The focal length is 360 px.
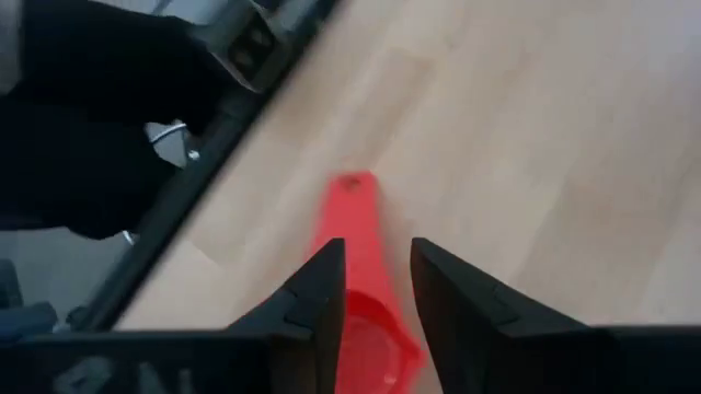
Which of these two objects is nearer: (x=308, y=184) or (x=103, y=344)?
(x=103, y=344)

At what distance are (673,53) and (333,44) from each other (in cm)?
20.3

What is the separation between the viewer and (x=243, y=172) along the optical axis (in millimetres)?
247

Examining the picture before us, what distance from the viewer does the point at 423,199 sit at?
0.20 meters

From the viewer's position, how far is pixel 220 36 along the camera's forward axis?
0.22 meters

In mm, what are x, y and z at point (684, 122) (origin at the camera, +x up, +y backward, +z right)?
(36, -176, 168)

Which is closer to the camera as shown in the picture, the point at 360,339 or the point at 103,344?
the point at 103,344

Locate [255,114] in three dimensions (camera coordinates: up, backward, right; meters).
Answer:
(0.058, -0.260, -0.067)

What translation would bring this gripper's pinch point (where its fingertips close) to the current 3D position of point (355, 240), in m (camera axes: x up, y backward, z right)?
(-0.005, -0.076, -0.007)

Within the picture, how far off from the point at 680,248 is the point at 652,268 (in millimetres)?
15

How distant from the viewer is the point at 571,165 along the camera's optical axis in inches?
7.28

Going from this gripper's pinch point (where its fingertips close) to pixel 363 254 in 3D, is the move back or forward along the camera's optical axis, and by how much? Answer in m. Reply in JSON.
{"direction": "forward", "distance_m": 0.069}

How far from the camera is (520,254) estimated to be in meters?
0.18

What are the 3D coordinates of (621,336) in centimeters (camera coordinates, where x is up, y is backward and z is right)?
(-1.5, -3.8, 3.0)

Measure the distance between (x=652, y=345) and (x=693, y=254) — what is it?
17.5 centimetres

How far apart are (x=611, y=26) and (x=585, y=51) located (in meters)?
0.02

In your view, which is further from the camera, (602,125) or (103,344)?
(602,125)

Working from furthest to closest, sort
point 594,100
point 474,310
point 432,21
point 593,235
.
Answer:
point 432,21 > point 594,100 > point 593,235 > point 474,310

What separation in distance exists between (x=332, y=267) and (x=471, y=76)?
183 mm

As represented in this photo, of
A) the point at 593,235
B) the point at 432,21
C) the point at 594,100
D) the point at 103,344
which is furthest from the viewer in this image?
the point at 432,21

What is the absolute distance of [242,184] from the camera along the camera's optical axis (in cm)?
24.4

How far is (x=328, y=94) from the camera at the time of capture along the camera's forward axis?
0.815ft

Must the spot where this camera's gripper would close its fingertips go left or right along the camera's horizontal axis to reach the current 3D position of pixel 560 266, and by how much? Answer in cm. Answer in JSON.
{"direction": "right", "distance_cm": 9.2}

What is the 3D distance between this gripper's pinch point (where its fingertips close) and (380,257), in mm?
69

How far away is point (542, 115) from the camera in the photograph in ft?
0.65

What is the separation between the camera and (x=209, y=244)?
0.771ft

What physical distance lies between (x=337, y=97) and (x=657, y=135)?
180mm
